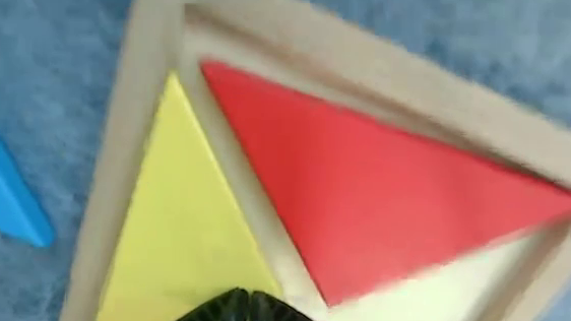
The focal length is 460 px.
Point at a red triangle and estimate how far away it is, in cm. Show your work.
Position in the image: (374, 201)
Endpoints: (332, 305), (396, 129)
Size in pixels = √((396 - 332)² + (305 - 129)²) = 187 px
Actual size ≈ 4.7 cm
Distance = focal length × actual size / size in pixels = 460 × 4.7 / 187 = 11.6 cm
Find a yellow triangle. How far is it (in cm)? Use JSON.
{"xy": [175, 245], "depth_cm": 11.4}
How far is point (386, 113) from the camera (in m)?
0.104
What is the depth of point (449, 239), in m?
0.110
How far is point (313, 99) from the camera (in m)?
0.101
